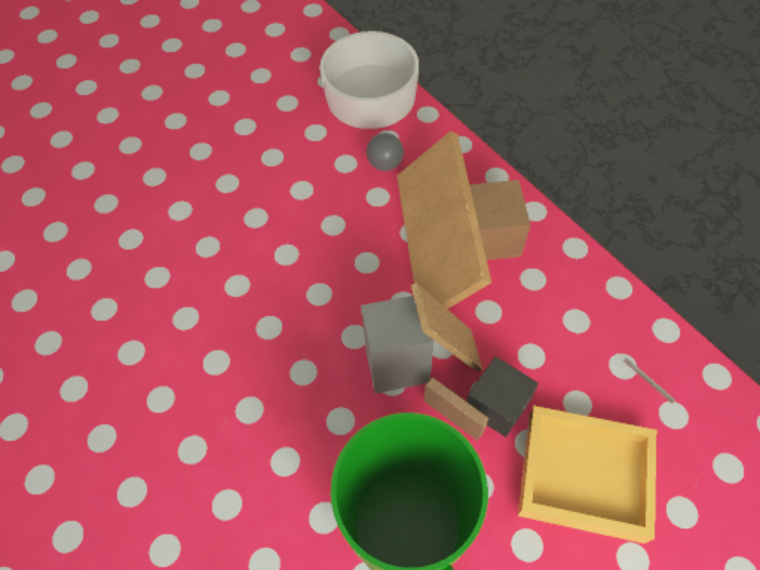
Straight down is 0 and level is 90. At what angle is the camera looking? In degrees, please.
approximately 30 deg
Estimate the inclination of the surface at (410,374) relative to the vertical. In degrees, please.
approximately 0 deg
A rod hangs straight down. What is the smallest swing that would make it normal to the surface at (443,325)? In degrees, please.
approximately 63 deg
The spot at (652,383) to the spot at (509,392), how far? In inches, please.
approximately 5 inches
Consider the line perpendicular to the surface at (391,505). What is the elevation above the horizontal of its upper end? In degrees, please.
approximately 90 deg
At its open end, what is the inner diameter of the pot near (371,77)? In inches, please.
approximately 4 inches
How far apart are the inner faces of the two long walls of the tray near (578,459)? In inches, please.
approximately 3 inches
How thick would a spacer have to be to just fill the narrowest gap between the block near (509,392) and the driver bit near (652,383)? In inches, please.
approximately 4 inches
